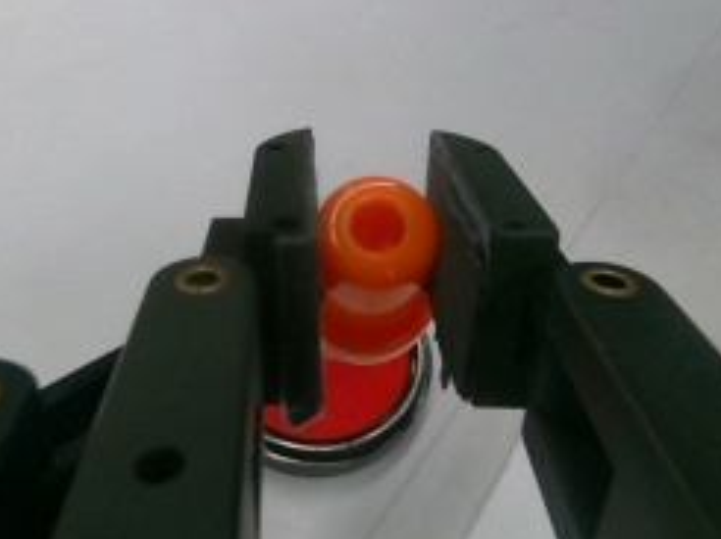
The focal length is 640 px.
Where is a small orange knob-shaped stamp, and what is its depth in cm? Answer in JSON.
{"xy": [375, 216], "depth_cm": 10.1}
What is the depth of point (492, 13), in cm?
32.8
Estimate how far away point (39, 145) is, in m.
0.251
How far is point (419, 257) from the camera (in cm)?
9.8
